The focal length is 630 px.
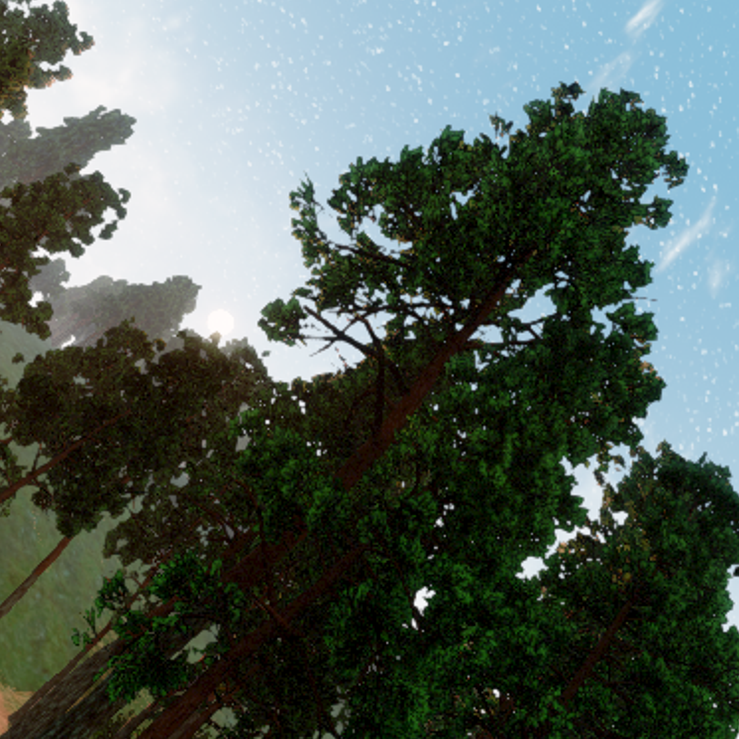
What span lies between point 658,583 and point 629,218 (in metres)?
20.8

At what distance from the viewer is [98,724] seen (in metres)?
22.3

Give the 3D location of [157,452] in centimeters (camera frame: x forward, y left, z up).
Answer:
(3807, 1236, -491)

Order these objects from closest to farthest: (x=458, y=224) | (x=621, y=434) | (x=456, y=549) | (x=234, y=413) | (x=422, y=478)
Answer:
1. (x=456, y=549)
2. (x=458, y=224)
3. (x=621, y=434)
4. (x=234, y=413)
5. (x=422, y=478)

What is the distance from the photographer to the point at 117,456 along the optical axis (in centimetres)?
3631

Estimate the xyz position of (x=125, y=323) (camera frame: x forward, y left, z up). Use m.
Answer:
(51.39, 19.17, 3.61)

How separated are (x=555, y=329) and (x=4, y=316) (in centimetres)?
4235

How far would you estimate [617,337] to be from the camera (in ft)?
79.0

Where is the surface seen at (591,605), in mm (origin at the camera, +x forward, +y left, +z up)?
(23869, -8557, -9028)

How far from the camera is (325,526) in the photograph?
19.6 metres

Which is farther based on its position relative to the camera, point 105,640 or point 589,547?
point 105,640

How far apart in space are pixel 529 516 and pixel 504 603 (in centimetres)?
267

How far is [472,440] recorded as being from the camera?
1721 cm

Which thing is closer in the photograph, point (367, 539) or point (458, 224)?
point (367, 539)

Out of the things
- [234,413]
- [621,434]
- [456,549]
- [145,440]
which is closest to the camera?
[456,549]

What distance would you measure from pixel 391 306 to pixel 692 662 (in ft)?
66.5

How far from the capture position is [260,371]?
5293 centimetres

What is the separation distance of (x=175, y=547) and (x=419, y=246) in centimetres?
3336

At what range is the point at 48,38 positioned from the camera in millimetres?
64220

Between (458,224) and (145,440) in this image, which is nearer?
(458,224)

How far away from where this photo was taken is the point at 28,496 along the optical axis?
73.0 meters

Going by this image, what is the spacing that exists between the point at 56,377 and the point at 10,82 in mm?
25461

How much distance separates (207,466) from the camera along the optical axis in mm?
50126
